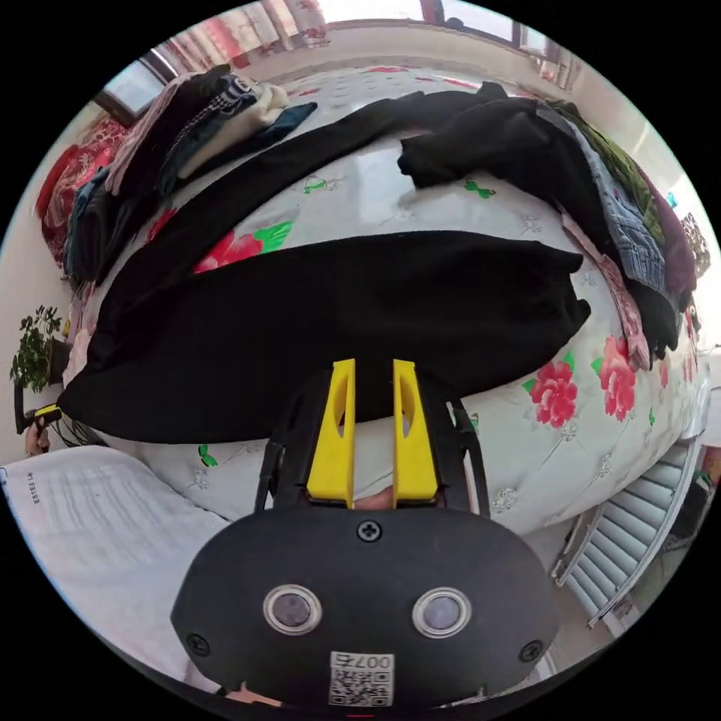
- The point at column 541, row 416 nearer to the lens than the point at column 227, row 454? (yes/no)
- Yes.
- how far away is the point at column 313, row 230 from the camera in this shot
(in centimetres) Tell me briefly.
- It's roughly 37.5 cm from the lens.
- distance from camera to the point at column 363, row 454 (centimetres)? Tell me briefly.
- Close to 31.3 cm.
- Estimate the camera's range to the point at column 541, row 409. (in centimetres) Tell me briefly.
- 28.8 cm or so.
- please estimate depth for the point at column 354, row 206
(in centimetres) Tell me briefly.
- I'd say 37.4 cm.
